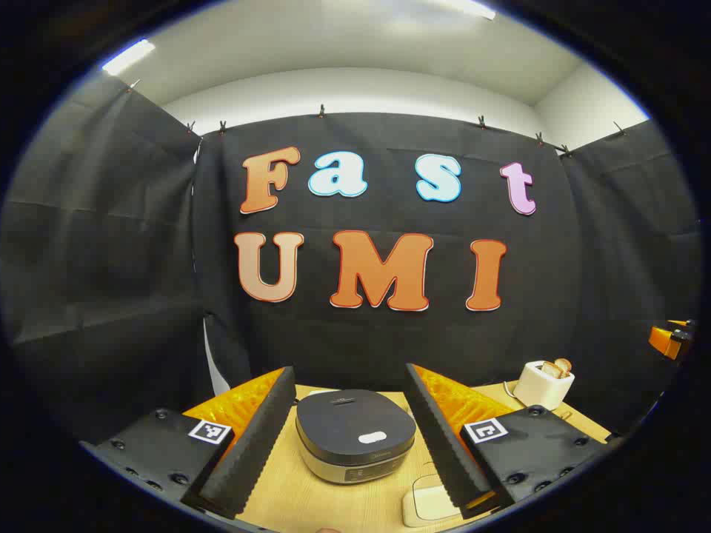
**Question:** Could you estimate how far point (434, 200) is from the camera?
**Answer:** Close to 0.842 m.

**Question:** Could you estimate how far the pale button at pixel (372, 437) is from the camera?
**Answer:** Close to 0.308 m.

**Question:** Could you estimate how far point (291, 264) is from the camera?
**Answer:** Close to 0.884 m.

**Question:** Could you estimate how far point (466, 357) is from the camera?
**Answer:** Close to 0.831 m.

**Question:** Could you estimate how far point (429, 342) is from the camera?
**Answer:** Close to 0.843 m.

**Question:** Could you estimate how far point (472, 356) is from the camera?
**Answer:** Close to 0.828 m.

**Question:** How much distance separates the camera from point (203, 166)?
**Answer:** The depth is 0.912 m.

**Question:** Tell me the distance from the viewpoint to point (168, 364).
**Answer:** I'd say 0.652 m.

